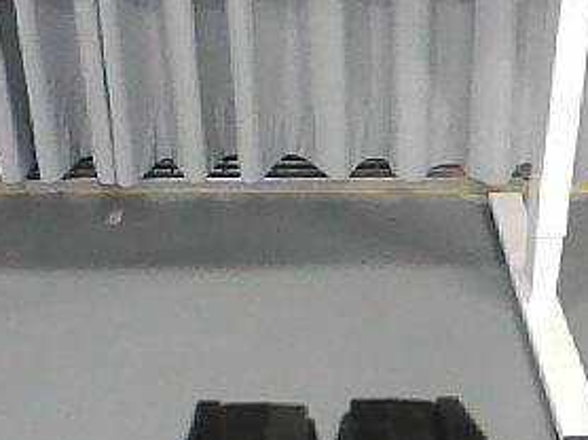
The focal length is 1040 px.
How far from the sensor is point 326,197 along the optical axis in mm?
2055

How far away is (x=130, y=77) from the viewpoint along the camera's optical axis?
196.1 cm

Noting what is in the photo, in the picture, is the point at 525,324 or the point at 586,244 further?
the point at 586,244

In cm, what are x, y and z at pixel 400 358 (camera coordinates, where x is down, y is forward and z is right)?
(21.5, 161.8, 16.6)

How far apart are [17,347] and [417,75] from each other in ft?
2.83

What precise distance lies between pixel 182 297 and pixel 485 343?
1.664 feet

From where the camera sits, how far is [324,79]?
195.7cm

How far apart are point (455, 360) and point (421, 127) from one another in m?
0.56

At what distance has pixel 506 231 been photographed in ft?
6.22

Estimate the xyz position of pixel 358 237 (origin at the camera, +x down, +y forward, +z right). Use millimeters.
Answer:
(33, 1923, 119)

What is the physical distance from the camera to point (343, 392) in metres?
1.53

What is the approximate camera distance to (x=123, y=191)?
6.845 ft

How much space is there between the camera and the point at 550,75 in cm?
147.6

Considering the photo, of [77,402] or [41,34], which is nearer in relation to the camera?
[77,402]

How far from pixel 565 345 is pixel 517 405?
5.62 inches

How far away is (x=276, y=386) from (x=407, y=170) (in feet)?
2.16

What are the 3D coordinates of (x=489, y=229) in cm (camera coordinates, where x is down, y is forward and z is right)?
(1.8, 194.4, 36.6)

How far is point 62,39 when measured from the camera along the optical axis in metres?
1.95

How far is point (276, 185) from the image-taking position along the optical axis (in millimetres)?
2070

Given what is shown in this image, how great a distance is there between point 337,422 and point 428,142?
2.521 ft

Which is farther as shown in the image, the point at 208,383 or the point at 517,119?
the point at 517,119
